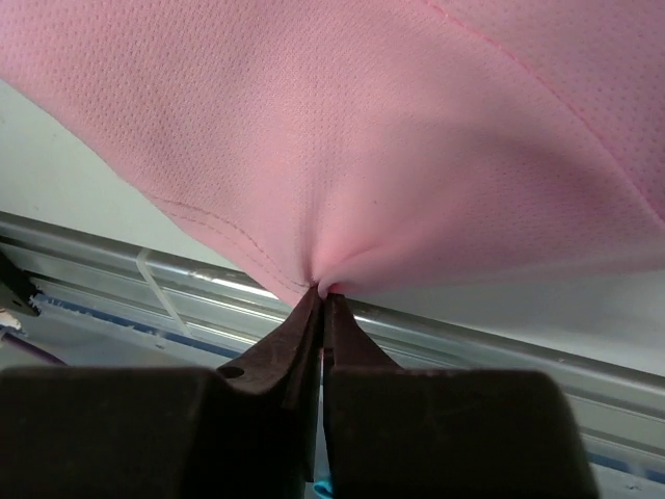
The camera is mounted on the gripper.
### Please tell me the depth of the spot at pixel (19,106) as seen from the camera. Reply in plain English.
I'd say 12.7 cm.

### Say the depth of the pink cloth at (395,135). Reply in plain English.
The pink cloth at (395,135) sits about 9.3 cm away.

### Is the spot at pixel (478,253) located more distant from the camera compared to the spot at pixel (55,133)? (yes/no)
no

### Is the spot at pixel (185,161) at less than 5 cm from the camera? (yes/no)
no

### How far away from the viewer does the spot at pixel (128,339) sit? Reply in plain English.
About 24.5 cm from the camera.

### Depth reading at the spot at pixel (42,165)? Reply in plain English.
The depth is 14.7 cm.

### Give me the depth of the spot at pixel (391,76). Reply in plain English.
8.4 cm or so.

